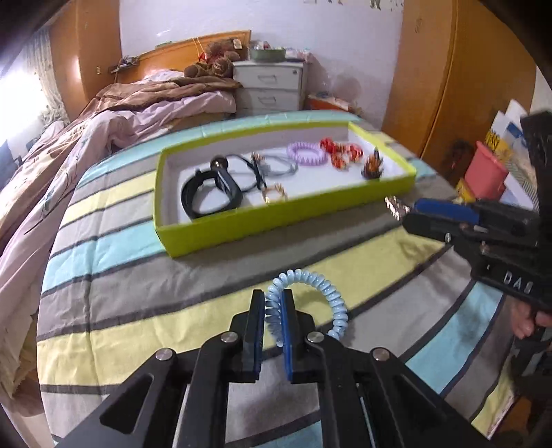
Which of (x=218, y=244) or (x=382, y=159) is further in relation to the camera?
(x=382, y=159)

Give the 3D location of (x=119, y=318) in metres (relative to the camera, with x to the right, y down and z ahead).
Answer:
(-0.117, 0.059, 0.121)

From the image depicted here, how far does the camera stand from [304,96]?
1.100 meters

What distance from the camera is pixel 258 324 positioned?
0.090m

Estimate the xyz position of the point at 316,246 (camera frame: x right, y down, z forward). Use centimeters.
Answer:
(3.5, 0.4, 17.3)

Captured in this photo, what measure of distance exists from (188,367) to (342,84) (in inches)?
66.75

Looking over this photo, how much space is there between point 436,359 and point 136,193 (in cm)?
34.5

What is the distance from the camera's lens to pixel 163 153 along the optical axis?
0.702 feet

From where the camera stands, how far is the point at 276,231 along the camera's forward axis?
181 mm

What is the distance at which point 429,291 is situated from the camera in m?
0.144

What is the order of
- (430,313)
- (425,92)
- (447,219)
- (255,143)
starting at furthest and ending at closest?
1. (425,92)
2. (255,143)
3. (430,313)
4. (447,219)

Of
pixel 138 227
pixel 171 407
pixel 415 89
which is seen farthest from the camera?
pixel 415 89

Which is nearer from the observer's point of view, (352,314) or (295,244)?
(352,314)

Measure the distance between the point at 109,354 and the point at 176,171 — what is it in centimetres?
21.9

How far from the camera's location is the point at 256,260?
16.2 cm

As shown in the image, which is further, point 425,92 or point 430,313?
point 425,92

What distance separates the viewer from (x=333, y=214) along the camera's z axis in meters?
0.195

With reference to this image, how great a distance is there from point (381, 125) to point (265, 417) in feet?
5.968

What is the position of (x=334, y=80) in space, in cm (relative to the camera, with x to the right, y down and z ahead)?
(42.7, -114.6, 114.0)

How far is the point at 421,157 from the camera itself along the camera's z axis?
2.420 feet

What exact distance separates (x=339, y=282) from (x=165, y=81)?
4.705 ft

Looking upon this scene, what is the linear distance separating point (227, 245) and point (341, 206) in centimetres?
10.9

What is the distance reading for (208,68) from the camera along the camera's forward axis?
3.077 ft
